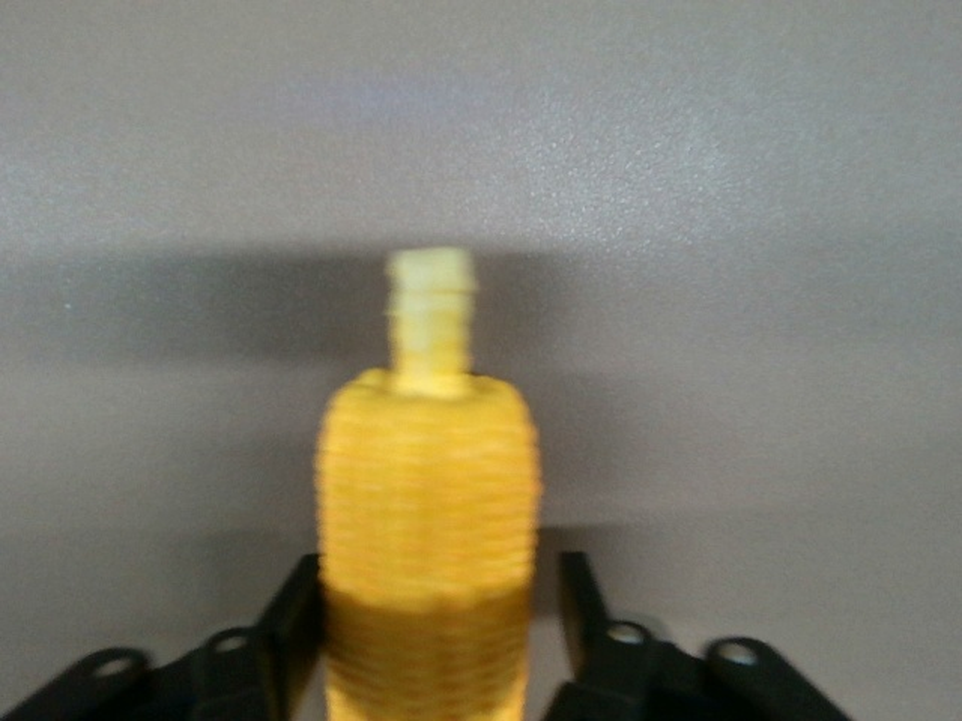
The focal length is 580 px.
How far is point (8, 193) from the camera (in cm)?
13.9
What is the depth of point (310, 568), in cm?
14.5
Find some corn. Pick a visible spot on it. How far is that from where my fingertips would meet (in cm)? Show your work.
Where the fingertips would meet: pixel (446, 574), depth ≈ 16.4 cm
Corn: pixel (429, 487), depth ≈ 11.8 cm
Ahead = object depth - fingertip depth = 11.8 - 16.4 = -4.6 cm
Right of the fingertips ≈ 0.0 cm
Down from the fingertips ≈ -3.5 cm
Straight-line distance = √(ahead² + right² + down²) = √((-4.6)² + 0.0² + (-3.5)²) = 5.8 cm
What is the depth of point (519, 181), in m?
0.14
